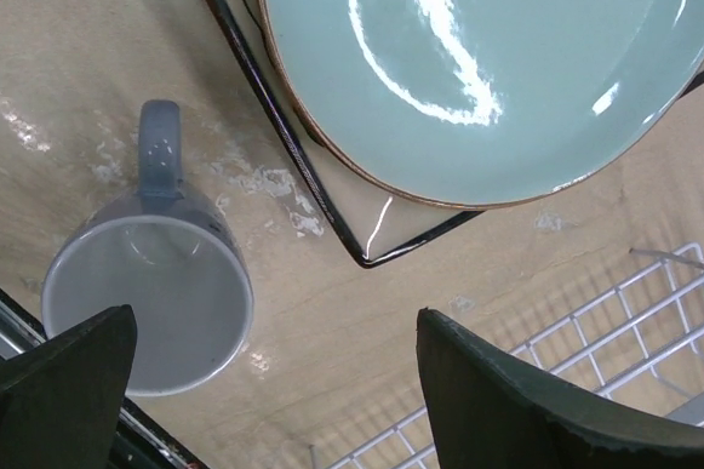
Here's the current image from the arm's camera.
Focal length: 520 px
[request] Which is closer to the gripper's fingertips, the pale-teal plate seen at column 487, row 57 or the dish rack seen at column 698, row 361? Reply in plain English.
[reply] closer: the pale-teal plate
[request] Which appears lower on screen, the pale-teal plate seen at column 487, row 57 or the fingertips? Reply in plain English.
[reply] In the frame, the fingertips appear lower than the pale-teal plate seen at column 487, row 57.
